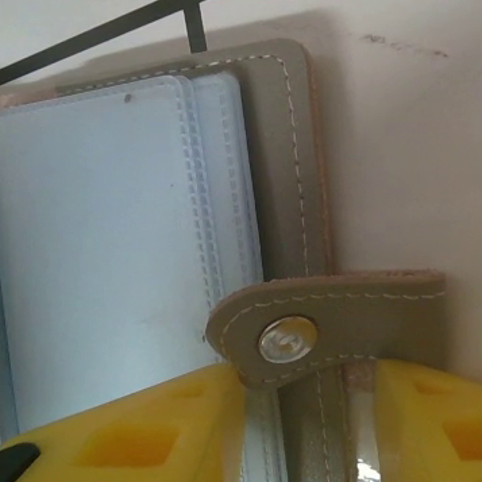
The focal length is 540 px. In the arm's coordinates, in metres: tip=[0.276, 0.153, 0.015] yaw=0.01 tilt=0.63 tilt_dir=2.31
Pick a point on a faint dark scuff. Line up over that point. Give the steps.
Faint dark scuff: pixel (407, 46)
Spot straight below the gripper: (309, 390)
Gap right in the picture ≈ 0.018 m
Gap up in the picture ≈ 0.059 m
Picture right, in the arm's axes = (cos(yaw), sin(yaw)) = (cos(0.01), sin(0.01)) = (1.000, 0.010)
Picture up, in the arm's axes = (-sin(yaw), cos(yaw)) = (-0.010, 1.000)
Move = gap right · picture right + gap up · picture up = 0.018 · (1.000, 0.010) + 0.059 · (-0.010, 1.000) = (0.017, 0.059) m
Target = tip + move = (0.276, 0.153) + (0.017, 0.059) = (0.293, 0.212) m
Distance to move = √(0.017² + 0.059²) = 0.061 m
Already lined up (within 0.02 m)? 0.061 ≥ 0.02, so no
